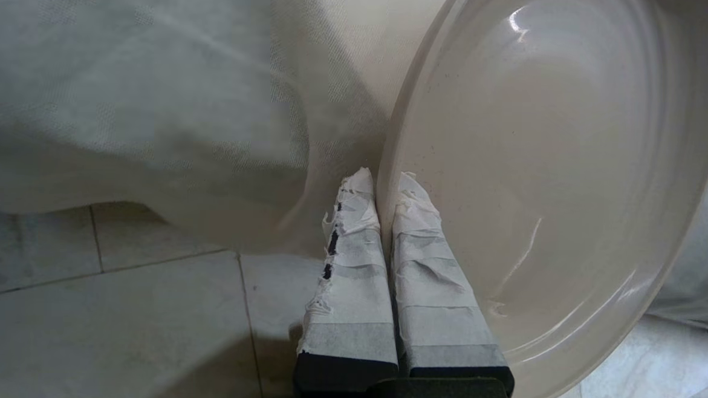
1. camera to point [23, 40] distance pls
121 millimetres.
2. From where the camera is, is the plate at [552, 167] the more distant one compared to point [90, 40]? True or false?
True.
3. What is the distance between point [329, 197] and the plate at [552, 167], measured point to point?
112 millimetres.
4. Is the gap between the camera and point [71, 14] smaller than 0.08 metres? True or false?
False.
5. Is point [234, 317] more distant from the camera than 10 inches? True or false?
True.
